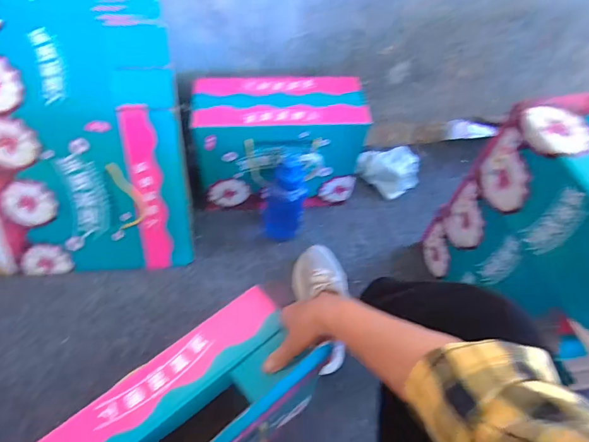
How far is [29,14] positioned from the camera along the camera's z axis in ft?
2.018

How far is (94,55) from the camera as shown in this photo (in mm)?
634

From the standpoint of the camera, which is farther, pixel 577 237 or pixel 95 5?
pixel 95 5

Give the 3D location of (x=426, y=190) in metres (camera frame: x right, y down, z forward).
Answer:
(0.339, -0.079, 1.029)

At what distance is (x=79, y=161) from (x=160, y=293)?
11.55 inches

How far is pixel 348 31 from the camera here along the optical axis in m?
0.857

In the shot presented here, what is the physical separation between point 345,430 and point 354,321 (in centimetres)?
39.3

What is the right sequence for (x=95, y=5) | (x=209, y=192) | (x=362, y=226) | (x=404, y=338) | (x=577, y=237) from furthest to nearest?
(x=362, y=226) → (x=209, y=192) → (x=95, y=5) → (x=577, y=237) → (x=404, y=338)

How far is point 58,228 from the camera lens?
2.523 feet

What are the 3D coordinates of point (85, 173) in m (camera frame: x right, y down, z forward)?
(-0.389, -0.087, 0.722)

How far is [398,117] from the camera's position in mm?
1045

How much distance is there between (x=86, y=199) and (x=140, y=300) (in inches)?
8.77

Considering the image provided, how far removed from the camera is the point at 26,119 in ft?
2.172

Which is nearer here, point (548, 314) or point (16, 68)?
point (548, 314)

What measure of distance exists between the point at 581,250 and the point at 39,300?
2.979ft

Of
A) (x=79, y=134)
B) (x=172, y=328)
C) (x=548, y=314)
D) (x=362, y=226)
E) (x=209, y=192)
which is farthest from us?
(x=362, y=226)

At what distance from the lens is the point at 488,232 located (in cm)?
67.3

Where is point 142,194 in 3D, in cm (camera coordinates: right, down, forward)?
(-29.6, -5.2, 76.1)

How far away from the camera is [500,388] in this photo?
9.88 inches

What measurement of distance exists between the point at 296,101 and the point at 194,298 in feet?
1.483

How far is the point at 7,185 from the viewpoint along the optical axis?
2.368ft

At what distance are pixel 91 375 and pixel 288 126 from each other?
0.585 meters

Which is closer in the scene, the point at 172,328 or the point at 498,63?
the point at 172,328
